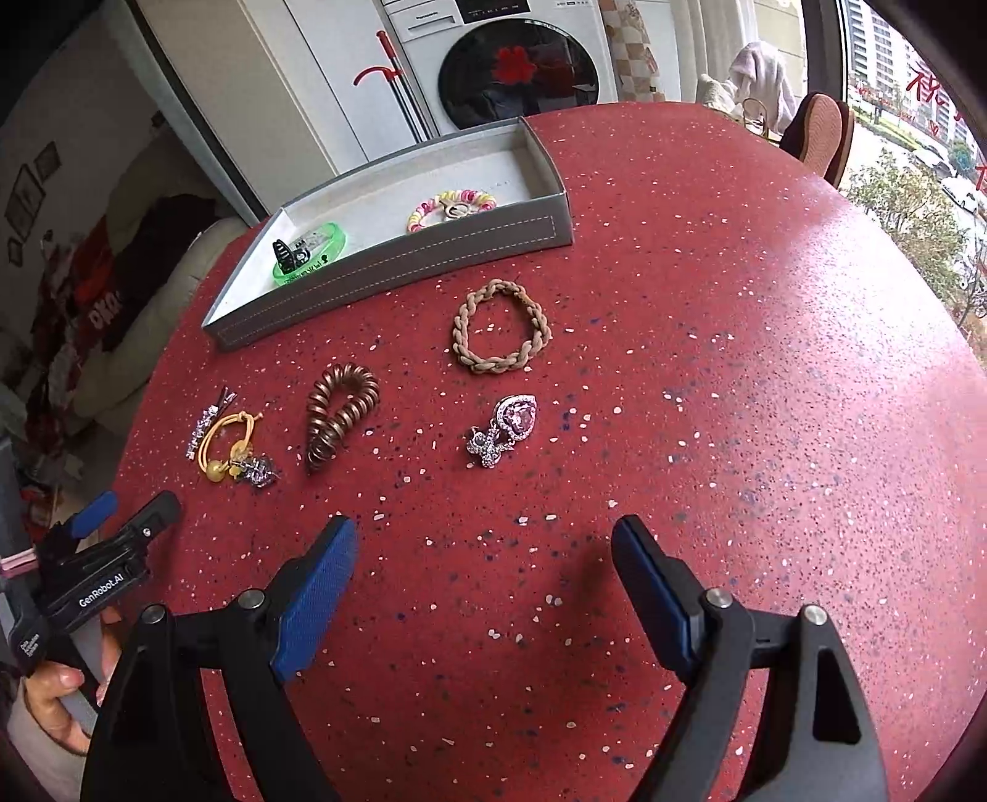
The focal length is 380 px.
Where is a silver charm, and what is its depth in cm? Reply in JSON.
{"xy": [512, 421], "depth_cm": 14.7}
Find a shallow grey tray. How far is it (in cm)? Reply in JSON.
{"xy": [501, 160], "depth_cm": 30.3}
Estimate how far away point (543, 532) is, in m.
0.134
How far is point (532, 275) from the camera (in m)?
0.205
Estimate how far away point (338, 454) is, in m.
0.180
